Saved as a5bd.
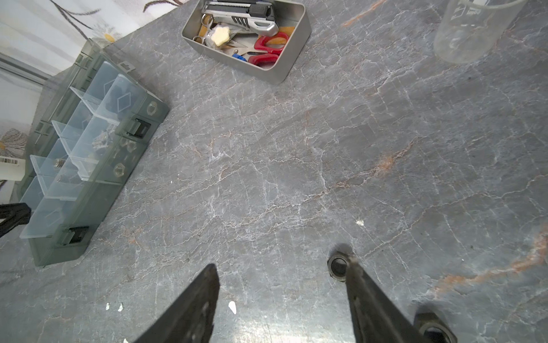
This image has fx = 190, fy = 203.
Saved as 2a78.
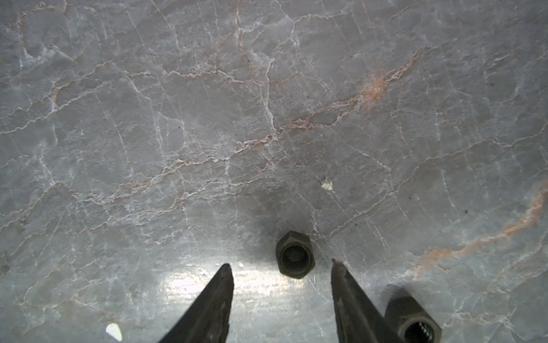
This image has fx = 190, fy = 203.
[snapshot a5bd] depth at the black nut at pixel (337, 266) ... 18.2 cm
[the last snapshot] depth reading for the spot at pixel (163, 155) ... 11.9 cm
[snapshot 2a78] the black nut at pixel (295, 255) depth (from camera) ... 11.3 cm
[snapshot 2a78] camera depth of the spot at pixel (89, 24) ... 11.8 cm
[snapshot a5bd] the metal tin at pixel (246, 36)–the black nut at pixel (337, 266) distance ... 31.3 cm
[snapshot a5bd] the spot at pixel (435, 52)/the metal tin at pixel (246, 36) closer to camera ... the spot at pixel (435, 52)
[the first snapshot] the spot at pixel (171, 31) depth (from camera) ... 37.5 cm
